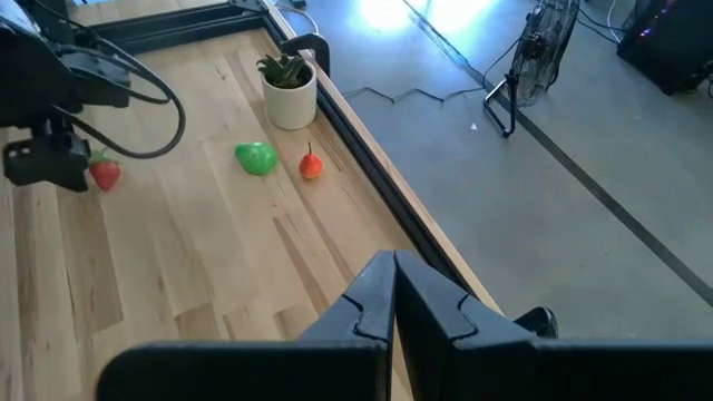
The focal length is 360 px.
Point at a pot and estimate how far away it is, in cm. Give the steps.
Position in the image: (291, 104)
Edge pixels: (265, 102), (316, 93)
Size in the image = √((316 - 265)² + (102 - 93)²) = 52 px
Actual size ≈ 7.2 cm
Depth = focal length × actual size / size in the image = 360 × 7.2 / 52 = 49.8 cm
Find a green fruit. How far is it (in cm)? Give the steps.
Position in the image: (256, 155)
Edge pixels: (236, 158), (276, 158)
Size in the image = 276 - 236 = 40 px
Actual size ≈ 5.4 cm
Depth = focal length × actual size / size in the image = 360 × 5.4 / 40 = 48.6 cm
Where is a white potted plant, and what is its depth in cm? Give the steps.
Position in the image: (287, 72)
Edge pixels: (284, 55), (297, 128)
Size in the image = √((297 - 284)² + (128 - 55)²) = 74 px
Actual size ≈ 10.3 cm
Depth = focal length × actual size / size in the image = 360 × 10.3 / 74 = 50.1 cm
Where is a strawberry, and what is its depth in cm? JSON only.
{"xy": [105, 168], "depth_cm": 43.8}
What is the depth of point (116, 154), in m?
0.484
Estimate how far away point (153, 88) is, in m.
0.561
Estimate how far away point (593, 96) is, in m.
2.094
